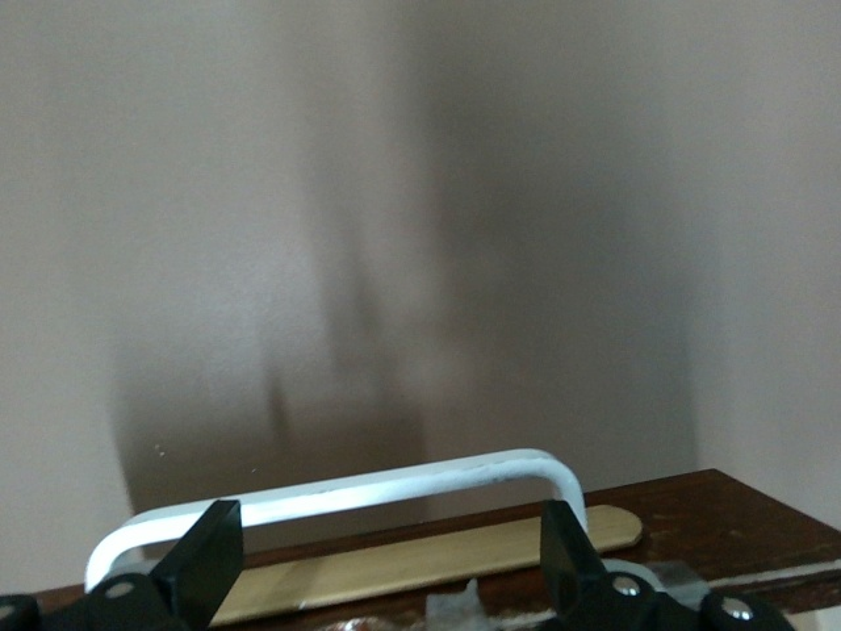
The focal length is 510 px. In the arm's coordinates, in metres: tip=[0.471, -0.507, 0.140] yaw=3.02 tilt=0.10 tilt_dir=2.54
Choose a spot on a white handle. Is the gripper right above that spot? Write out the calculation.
White handle: at (369, 489)
Spot straight below the gripper: (391, 496)
Error right in the image ≈ -0.007 m
Error up in the image ≈ 0.003 m
Image right, in the arm's axes = (cos(yaw), sin(yaw)) = (cos(3.02), sin(3.02)) = (-0.993, 0.121)
Image up, in the arm's axes = (-sin(yaw), cos(yaw)) = (-0.121, -0.993)
Move = error right × image right + error up × image up = -0.007 × (-0.993, 0.121) + 0.003 × (-0.121, -0.993) = (0.007, -0.004) m
Target = tip + move = (0.471, -0.507) + (0.007, -0.004) = (0.478, -0.511) m
Distance to move = √(0.007² + (-0.004)²) = 0.008 m
Lined up (within 0.02 m)? 0.008 < 0.02, so yes
